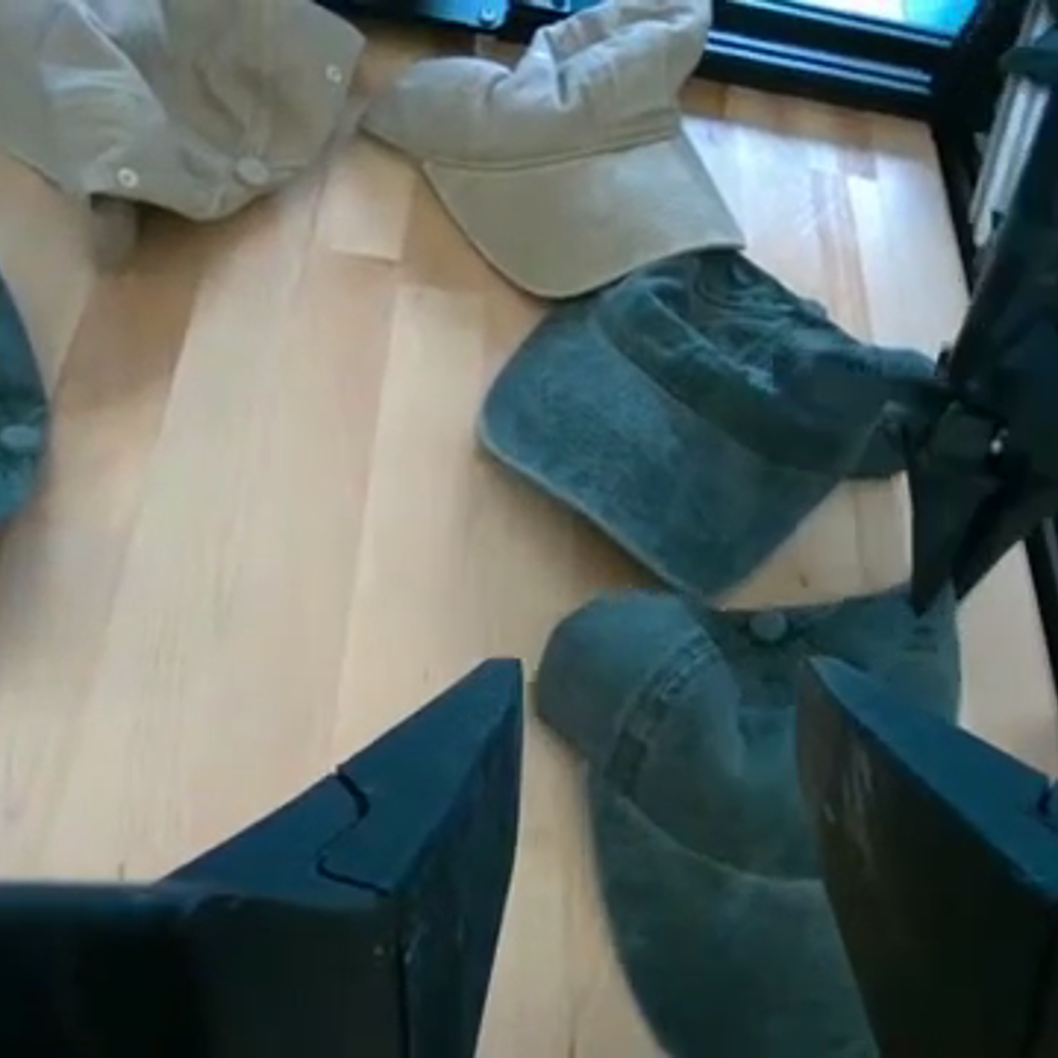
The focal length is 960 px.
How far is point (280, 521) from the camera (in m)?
0.418
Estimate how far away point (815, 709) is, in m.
0.093
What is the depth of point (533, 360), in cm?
46.5
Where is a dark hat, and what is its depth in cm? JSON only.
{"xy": [650, 412], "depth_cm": 43.0}
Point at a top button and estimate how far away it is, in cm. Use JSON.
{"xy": [768, 621], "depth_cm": 41.5}
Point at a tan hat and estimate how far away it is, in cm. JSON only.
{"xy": [166, 101], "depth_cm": 45.3}
